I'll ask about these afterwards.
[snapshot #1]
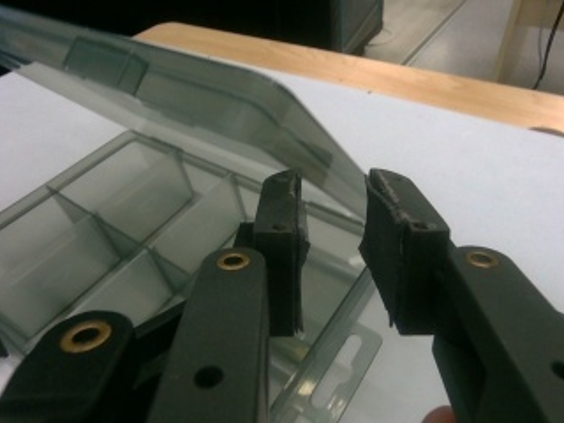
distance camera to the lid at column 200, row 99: 7.8 centimetres
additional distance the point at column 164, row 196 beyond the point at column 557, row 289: 5.9 centimetres
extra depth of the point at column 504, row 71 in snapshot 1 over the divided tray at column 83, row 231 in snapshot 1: 122.0 centimetres
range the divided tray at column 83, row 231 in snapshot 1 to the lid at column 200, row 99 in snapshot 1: 16.8 centimetres
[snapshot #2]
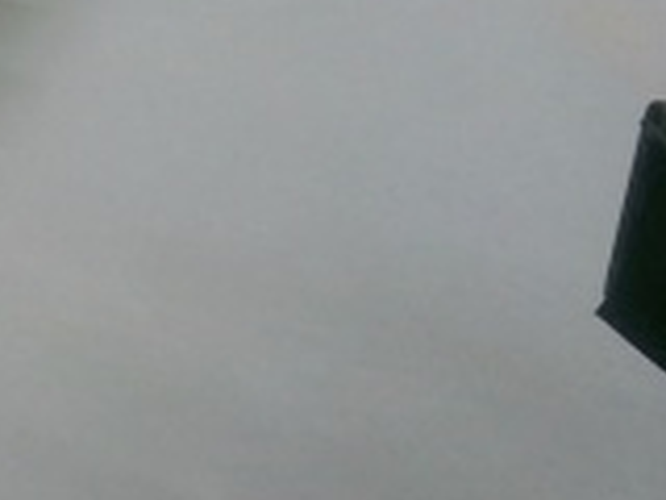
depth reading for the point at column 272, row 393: 17.1 centimetres
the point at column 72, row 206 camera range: 20.1 centimetres
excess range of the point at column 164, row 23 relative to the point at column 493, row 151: 3.4 centimetres
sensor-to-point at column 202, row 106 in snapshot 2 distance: 22.6 centimetres
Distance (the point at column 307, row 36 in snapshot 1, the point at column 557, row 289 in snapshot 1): 149.6 centimetres
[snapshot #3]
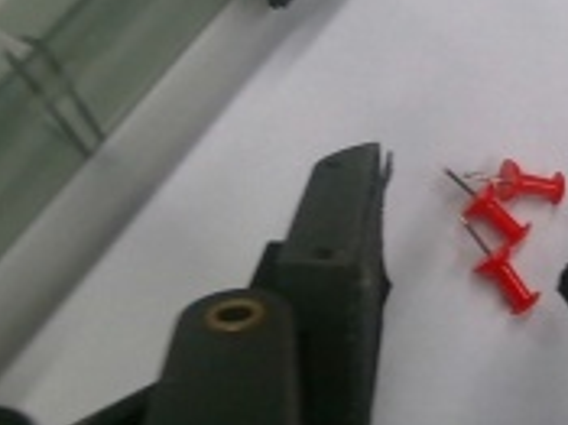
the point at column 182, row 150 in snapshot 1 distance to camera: 24.7 centimetres
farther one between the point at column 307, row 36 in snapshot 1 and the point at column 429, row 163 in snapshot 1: The point at column 307, row 36 in snapshot 1
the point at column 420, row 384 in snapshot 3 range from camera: 13.6 centimetres
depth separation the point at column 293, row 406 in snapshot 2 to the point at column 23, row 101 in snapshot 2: 5.6 centimetres
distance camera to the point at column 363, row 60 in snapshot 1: 44.0 centimetres
